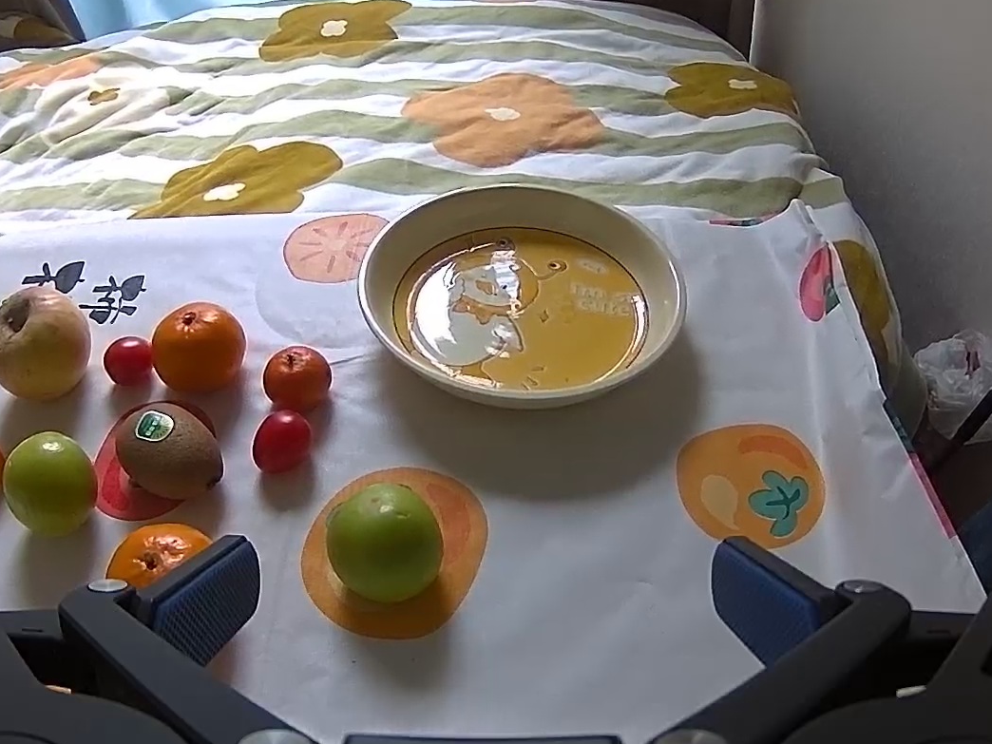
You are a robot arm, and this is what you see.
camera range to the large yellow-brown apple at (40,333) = 36.5 cm.
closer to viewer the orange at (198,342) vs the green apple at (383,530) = The green apple.
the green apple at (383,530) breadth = 5.2 cm.
